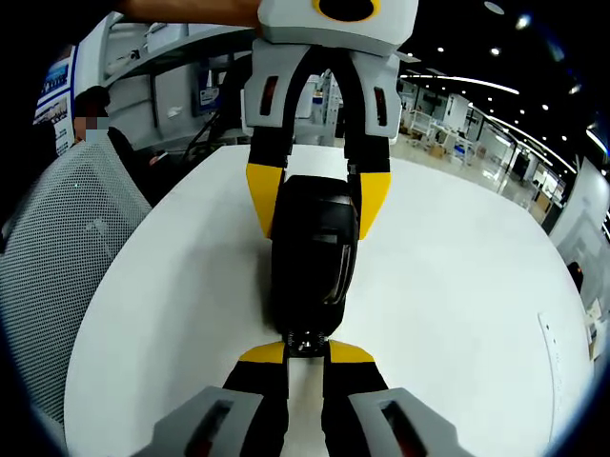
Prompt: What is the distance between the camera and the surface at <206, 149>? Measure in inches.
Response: approximately 35.1 in

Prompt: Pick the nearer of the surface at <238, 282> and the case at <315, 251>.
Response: the case at <315, 251>

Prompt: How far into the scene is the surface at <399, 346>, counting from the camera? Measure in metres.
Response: approximately 0.128 m

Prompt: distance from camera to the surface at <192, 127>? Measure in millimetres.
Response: approximately 995 mm

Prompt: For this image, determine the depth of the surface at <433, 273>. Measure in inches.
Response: approximately 7.1 in

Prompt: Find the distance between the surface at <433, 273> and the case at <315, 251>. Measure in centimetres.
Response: approximately 15.5 cm

